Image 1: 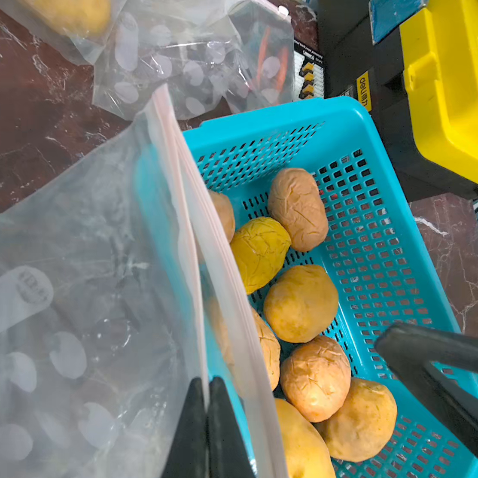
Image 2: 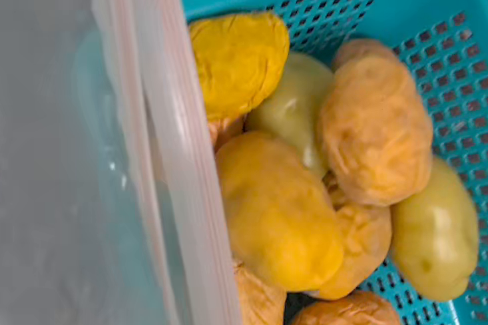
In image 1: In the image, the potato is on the right.
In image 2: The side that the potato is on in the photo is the right.
